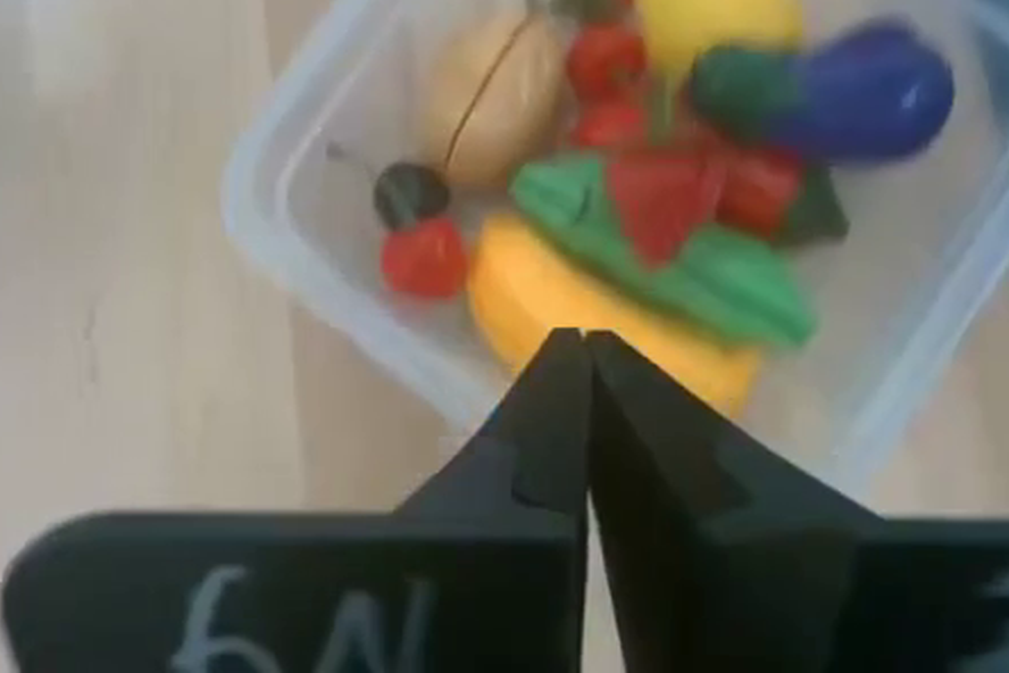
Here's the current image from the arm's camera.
The span of the red cherry seen at <423, 251> from edge to edge is 27 millimetres.
A grasp on the red strawberry seen at <664, 180> requires a jaw opening of about 32 millimetres.
The red cherry seen at <423, 251> sits 219 millimetres from the camera.
The camera is separated from the red strawberry seen at <664, 180> by 200 millimetres.
